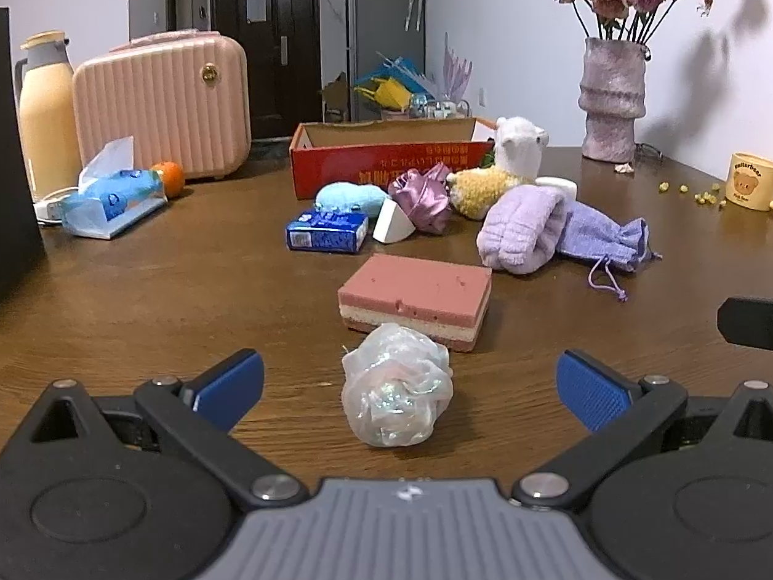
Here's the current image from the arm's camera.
Q1. Horizontally in the image, is the yellow bottle on the left or the right of the lilac plush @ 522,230?
A1. left

Q2. To get to the pink ribbed case @ 176,91, which way along the depth axis does the plastic bag @ 399,374 move, closer to the camera or farther from it?
A2. farther

Q3. Horizontally, relative to the yellow bottle, is the plastic bag @ 399,374 left or right in the picture?
A3. right

Q4. If the robot picked up the plastic bag @ 399,374 and set it down at the lilac plush, would the object move farther from the camera or closer to the camera?
A4. farther

